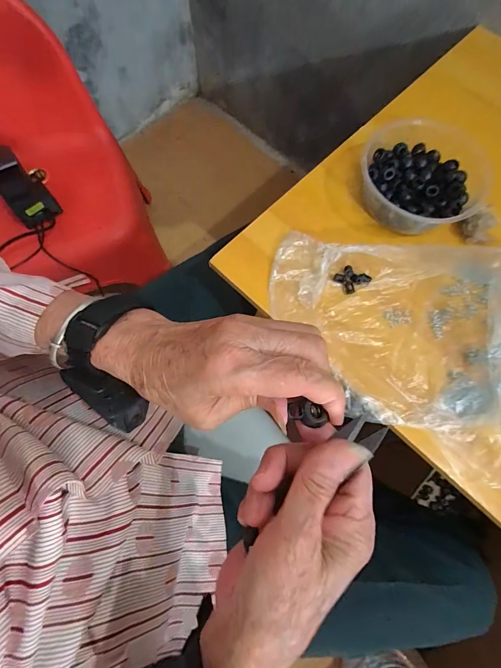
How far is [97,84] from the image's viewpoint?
941 millimetres

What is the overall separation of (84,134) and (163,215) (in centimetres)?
46.3

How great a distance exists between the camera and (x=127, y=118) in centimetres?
106.0

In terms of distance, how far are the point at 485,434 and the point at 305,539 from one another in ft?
0.854

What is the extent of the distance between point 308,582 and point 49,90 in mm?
816

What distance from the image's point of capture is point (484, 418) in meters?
0.330

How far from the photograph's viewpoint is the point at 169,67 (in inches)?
43.07

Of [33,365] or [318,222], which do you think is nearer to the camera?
[33,365]

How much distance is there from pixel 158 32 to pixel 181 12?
89mm

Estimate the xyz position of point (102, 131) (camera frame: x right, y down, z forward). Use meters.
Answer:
(-0.309, -0.425, 0.693)

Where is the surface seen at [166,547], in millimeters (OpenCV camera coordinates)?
(-70, 178, 281)

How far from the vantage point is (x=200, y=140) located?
1137 mm

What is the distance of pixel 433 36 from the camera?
58.6 centimetres

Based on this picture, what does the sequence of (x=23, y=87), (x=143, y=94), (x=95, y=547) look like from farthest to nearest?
(x=143, y=94)
(x=23, y=87)
(x=95, y=547)

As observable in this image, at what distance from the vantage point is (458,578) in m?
0.354

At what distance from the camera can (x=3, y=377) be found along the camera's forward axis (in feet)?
0.931

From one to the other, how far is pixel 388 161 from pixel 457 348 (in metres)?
0.238

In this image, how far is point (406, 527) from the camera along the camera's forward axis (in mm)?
408

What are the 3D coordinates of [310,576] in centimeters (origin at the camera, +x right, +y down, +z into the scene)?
(2.8, 11.3, 15.8)

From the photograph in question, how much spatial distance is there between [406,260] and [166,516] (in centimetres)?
36.4

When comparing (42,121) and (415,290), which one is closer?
(415,290)

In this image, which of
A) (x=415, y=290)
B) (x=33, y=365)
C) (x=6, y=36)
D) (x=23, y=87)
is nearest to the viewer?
(x=33, y=365)

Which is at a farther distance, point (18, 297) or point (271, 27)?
point (271, 27)
